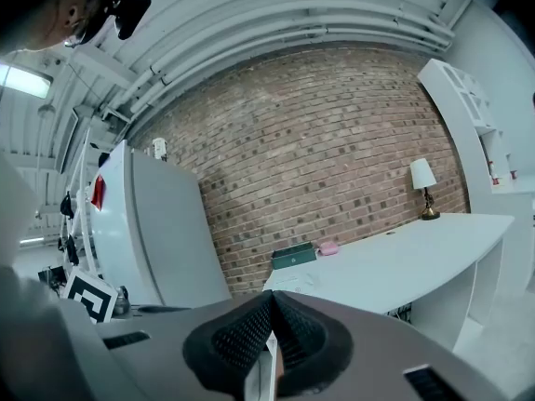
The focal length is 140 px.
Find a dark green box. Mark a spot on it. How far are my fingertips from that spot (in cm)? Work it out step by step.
Where the fingertips would meet: pixel (262, 285), depth ≈ 10.7 cm
Dark green box: pixel (299, 254), depth ≈ 77.7 cm
Forward = object depth - fingertip depth = 77.7 - 10.7 = 67.0 cm
Right of the fingertips ≈ 16.3 cm
Down from the fingertips ≈ 14.5 cm
Distance = √(forward² + right² + down²) = √(67.0² + 16.3² + 14.5²) = 70.5 cm
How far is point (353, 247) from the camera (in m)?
0.777
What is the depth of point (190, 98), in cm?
105.1
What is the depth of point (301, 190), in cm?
91.4
